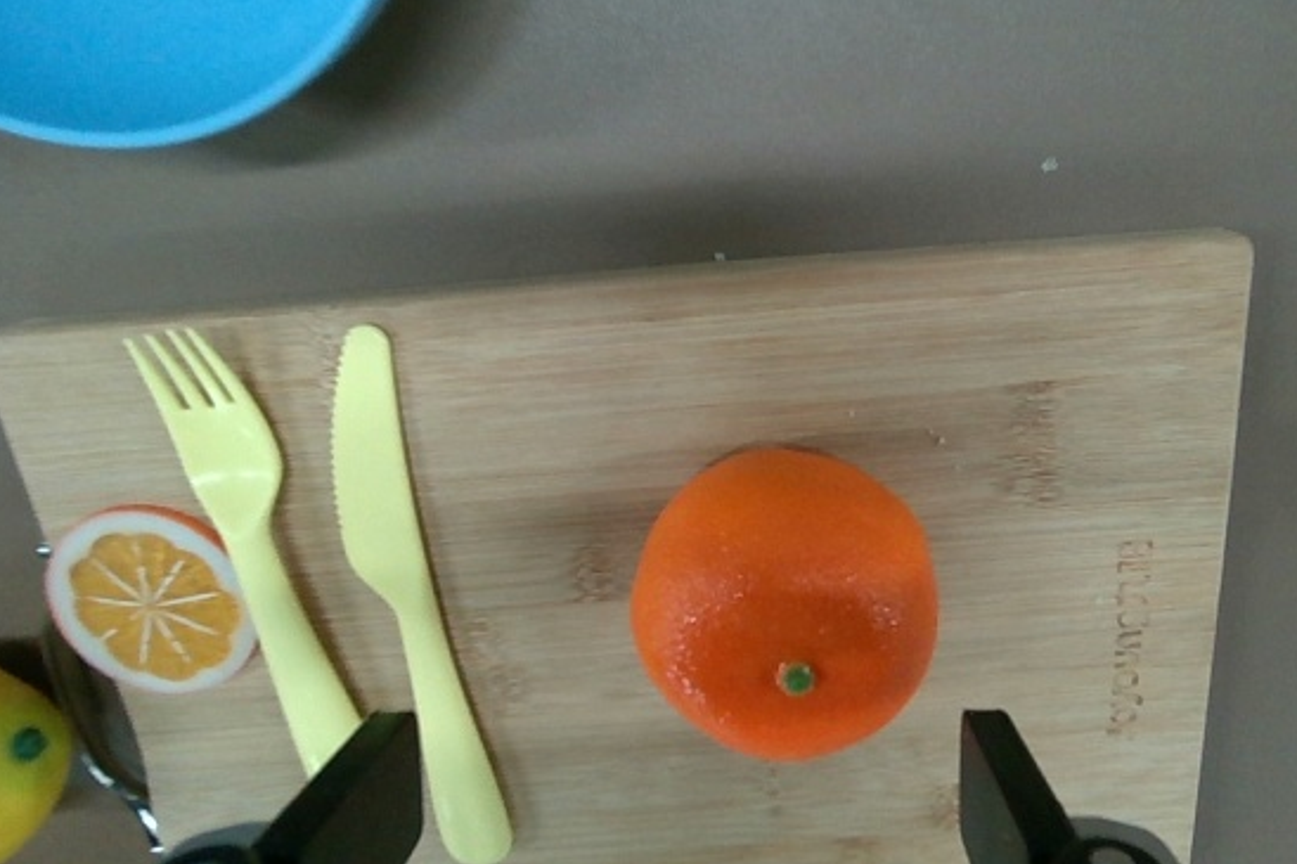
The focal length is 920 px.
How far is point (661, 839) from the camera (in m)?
0.290
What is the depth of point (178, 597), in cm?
25.4
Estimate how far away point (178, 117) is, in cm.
18.4
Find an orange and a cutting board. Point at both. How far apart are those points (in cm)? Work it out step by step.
Orange: pixel (782, 588), depth ~ 20.3 cm
Cutting board: pixel (1040, 391), depth ~ 24.2 cm
Offset across the image ~ 8.2 cm
Depth offset = 24.2 - 20.3 = 3.9 cm
Distance = sqrt(offset across the image**2 + depth offset**2) = sqrt(8.2**2 + 3.9**2) = 9.1 cm
